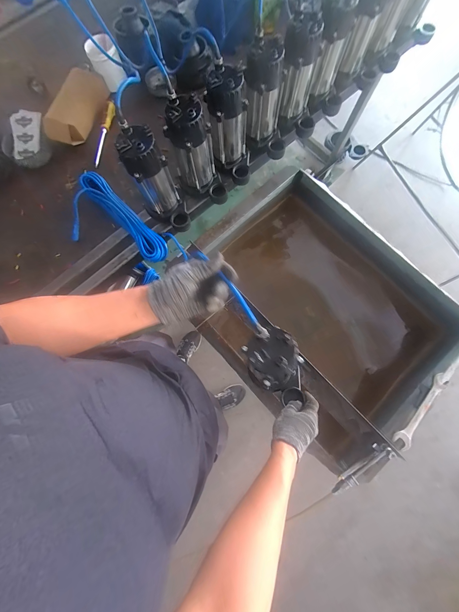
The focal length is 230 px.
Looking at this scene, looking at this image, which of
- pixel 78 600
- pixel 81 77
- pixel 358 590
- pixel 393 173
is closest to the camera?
pixel 78 600

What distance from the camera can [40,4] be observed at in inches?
33.34

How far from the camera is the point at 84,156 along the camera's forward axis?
0.73m

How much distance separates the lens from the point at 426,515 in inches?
47.29

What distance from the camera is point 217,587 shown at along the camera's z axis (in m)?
0.29

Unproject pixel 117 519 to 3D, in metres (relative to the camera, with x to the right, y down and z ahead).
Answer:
(-0.088, 0.168, 0.181)

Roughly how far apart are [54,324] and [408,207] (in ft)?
6.42

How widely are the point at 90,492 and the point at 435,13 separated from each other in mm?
2405

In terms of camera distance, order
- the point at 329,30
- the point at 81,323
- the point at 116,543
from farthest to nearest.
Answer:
the point at 329,30 > the point at 81,323 > the point at 116,543

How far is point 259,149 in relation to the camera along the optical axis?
73.4cm

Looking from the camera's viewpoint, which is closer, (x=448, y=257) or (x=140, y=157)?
(x=140, y=157)

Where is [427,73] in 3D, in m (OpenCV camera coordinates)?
(1.262, -1.481, 1.467)

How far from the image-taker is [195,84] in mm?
792

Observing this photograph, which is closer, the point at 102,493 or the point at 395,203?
the point at 102,493

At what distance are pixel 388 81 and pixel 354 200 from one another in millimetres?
755

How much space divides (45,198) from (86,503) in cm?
87.9

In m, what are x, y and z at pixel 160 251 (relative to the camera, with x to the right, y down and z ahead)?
(-0.197, -0.156, 0.659)

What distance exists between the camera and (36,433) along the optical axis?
178 mm

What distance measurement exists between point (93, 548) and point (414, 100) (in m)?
2.52

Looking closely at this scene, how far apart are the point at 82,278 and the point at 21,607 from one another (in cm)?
68.3

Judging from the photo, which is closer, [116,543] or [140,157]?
[116,543]

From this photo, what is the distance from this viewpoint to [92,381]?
0.27 metres

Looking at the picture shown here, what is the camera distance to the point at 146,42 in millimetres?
488
